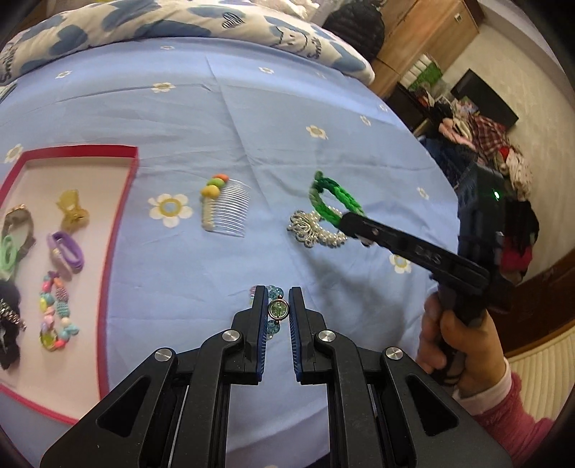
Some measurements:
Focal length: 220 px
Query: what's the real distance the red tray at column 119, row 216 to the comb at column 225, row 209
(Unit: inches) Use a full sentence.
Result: The real-world distance between the red tray at column 119, row 216 and the comb at column 225, row 209 is approximately 4.6 in.
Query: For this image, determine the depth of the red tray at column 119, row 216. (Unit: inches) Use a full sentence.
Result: The camera is separated from the red tray at column 119, row 216 by 7.0 in.
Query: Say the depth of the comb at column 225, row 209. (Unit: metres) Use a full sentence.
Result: The range from the camera to the comb at column 225, row 209 is 0.240 m.
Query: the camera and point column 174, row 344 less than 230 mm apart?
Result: yes
